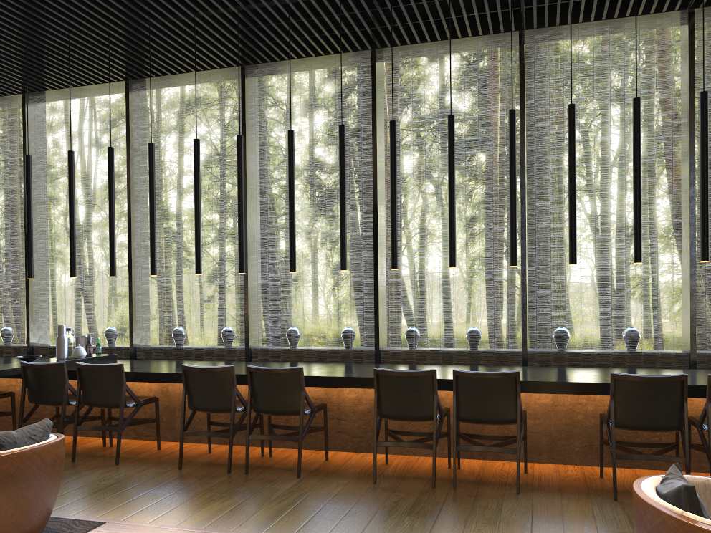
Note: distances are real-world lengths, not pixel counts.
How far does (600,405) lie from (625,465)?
0.48 m

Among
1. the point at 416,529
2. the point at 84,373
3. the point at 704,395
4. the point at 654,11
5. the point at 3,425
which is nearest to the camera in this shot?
the point at 416,529

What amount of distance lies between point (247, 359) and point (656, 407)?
14.2 ft

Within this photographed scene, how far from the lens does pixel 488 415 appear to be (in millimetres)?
4390

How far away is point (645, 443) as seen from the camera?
4.41 meters

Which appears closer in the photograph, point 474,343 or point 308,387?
point 308,387

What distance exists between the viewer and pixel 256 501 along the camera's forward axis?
4109 millimetres

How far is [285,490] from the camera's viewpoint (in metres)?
4.34

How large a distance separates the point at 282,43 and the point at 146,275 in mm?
3209

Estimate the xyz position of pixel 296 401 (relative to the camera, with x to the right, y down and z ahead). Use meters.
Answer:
(-0.45, 1.03, 4.80)

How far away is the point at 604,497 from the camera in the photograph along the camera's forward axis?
4095 millimetres

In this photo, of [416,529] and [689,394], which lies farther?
[689,394]

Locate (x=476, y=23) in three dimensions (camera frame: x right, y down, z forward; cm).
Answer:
(121, -241, 647)

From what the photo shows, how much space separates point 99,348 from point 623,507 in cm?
524

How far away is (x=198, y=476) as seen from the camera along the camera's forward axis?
473cm

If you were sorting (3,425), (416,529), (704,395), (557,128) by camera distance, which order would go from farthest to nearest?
(557,128)
(3,425)
(704,395)
(416,529)

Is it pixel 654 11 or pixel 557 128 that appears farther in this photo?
pixel 557 128

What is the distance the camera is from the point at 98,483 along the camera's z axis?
457 cm

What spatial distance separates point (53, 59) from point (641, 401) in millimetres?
6586

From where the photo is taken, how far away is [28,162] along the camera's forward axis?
6.53 metres

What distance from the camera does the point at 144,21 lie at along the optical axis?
19.9ft

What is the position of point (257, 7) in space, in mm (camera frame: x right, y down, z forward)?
(-868, -2293, 5791)

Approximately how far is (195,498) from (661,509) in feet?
10.0
